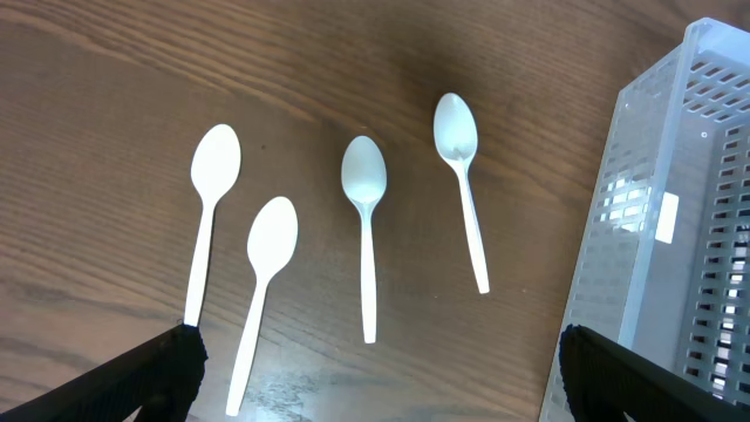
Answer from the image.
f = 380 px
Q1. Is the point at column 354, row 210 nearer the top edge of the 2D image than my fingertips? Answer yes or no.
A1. yes

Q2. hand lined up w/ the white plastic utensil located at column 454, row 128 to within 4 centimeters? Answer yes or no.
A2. no

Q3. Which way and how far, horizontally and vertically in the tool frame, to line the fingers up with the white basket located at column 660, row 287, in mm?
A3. right 247 millimeters, down 132 millimeters

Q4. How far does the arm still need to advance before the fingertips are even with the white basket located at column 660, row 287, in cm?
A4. 19.6 centimeters

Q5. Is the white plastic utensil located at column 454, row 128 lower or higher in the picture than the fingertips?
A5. higher

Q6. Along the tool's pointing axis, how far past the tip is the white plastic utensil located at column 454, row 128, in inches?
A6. 9.8 inches

